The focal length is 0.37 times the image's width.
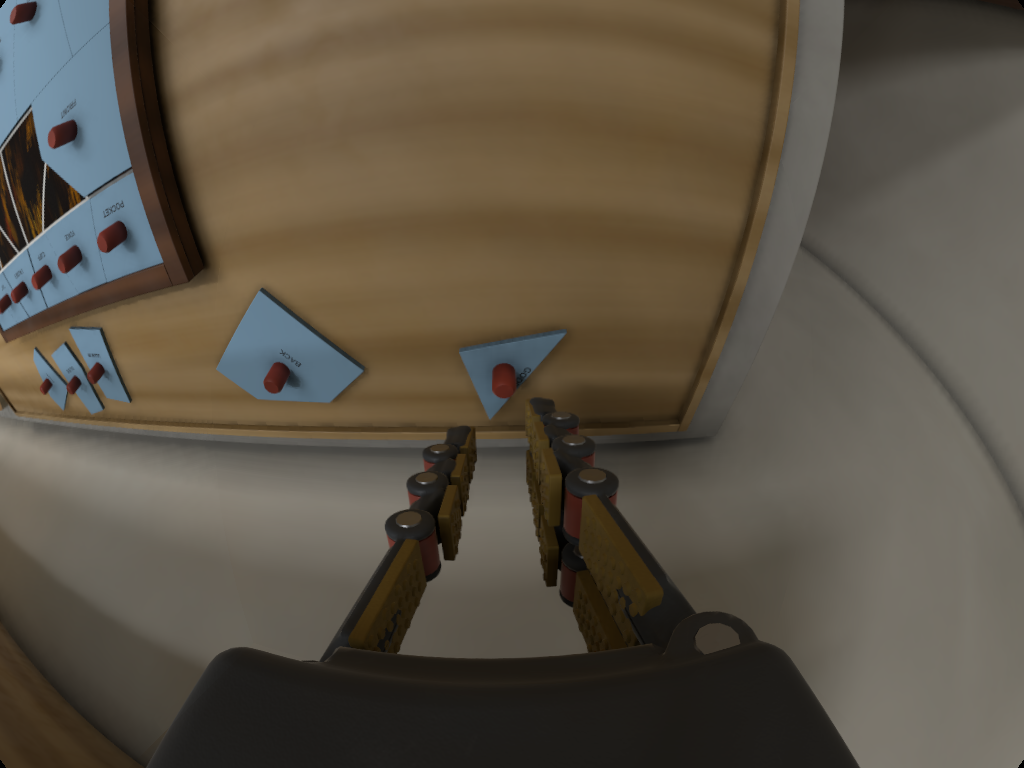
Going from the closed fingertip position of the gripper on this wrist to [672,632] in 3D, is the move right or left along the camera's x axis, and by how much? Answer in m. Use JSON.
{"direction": "right", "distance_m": 0.033}

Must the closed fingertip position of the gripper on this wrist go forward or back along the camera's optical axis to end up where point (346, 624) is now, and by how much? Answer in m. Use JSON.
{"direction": "back", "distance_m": 0.102}

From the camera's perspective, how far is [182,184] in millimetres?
125

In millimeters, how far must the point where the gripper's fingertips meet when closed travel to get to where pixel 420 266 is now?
97

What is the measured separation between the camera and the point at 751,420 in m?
0.305

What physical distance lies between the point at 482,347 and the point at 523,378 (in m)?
0.032

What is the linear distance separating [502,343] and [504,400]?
4.2cm

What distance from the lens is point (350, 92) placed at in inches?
4.47

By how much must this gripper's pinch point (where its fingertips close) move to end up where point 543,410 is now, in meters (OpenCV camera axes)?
(0.018, -0.022, -0.007)

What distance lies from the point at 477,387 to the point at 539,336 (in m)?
0.049

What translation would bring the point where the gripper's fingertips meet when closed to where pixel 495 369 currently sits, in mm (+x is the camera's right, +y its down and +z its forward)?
(-4, -41, 43)

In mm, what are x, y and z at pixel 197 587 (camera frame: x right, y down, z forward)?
(-232, 150, 186)

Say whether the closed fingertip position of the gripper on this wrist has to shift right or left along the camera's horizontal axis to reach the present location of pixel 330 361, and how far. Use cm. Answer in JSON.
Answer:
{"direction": "left", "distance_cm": 10.0}

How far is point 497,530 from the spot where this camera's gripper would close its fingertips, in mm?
98

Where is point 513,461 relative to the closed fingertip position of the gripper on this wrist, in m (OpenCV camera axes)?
(0.006, 0.024, 0.116)

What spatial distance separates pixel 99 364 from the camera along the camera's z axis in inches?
7.51

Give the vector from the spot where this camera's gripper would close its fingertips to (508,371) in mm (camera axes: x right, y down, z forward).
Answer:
(3, -40, 40)

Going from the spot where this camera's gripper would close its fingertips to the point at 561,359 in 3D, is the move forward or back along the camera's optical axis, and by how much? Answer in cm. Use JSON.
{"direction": "forward", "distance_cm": 4.9}

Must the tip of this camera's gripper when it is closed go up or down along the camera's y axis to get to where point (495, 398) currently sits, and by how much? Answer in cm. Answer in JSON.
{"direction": "up", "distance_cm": 2.5}

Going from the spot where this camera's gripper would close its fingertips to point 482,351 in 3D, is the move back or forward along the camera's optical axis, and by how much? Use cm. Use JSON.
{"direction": "forward", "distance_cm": 3.8}
